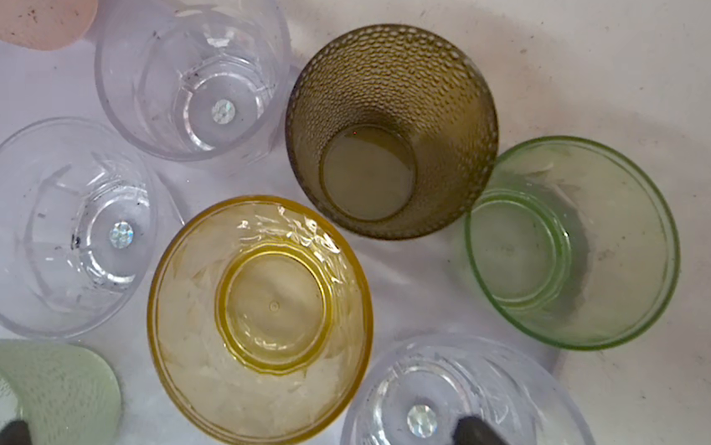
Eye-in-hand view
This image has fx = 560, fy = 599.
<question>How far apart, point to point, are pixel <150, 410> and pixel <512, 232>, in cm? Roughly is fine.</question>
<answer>Roughly 20 centimeters</answer>
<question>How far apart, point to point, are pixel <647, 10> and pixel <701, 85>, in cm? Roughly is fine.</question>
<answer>Roughly 4 centimeters</answer>
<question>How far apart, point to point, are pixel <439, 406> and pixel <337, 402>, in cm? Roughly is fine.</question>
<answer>Roughly 9 centimeters</answer>
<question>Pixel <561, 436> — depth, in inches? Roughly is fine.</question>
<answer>Roughly 9 inches</answer>
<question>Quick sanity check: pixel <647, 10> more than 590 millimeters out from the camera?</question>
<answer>No</answer>
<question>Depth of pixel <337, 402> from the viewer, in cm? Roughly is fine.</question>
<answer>Roughly 21 centimeters</answer>
